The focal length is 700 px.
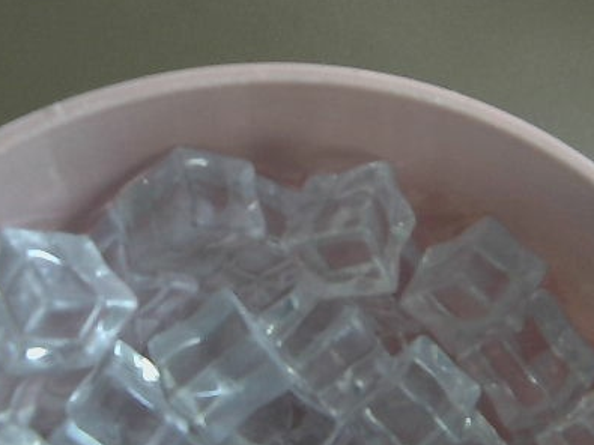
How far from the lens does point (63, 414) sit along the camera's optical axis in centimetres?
15.4

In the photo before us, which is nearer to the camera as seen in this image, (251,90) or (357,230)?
(251,90)

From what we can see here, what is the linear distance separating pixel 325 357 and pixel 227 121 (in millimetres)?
61

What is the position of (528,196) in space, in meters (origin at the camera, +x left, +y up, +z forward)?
(-0.048, 0.005, 0.142)

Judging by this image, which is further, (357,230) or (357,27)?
(357,27)

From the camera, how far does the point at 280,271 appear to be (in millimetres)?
160

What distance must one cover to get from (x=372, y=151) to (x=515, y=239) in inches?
1.62

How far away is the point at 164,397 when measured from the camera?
15.9 cm

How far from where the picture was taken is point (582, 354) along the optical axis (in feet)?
0.548

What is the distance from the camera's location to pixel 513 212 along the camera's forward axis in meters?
0.151

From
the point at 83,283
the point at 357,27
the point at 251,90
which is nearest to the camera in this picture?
the point at 251,90

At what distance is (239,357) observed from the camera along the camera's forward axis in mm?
161

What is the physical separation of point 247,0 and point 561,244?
12.9cm

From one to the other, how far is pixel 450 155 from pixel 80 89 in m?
0.126

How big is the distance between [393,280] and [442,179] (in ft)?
0.083

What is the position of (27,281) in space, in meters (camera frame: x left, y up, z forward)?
(0.055, -0.012, 0.144)

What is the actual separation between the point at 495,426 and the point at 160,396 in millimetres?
78

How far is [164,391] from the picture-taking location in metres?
0.159

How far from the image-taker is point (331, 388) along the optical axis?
16.4 centimetres

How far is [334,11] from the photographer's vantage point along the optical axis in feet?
0.744

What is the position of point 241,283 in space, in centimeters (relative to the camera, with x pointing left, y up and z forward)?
(1.3, -1.4, 16.2)

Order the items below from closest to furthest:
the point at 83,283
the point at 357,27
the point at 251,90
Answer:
1. the point at 251,90
2. the point at 83,283
3. the point at 357,27
